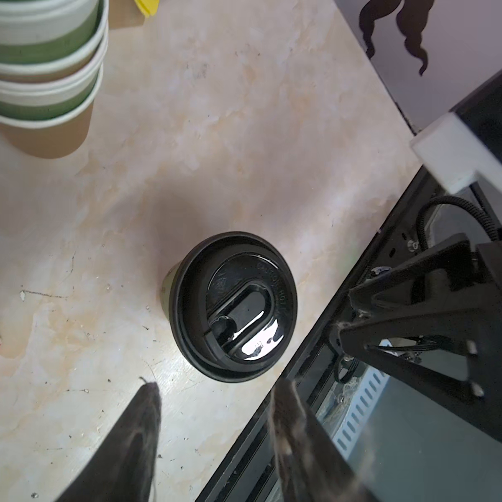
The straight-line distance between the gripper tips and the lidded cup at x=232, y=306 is 7.2 centimetres.
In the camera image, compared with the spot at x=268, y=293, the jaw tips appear lower.
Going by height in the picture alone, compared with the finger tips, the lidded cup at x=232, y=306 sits higher.
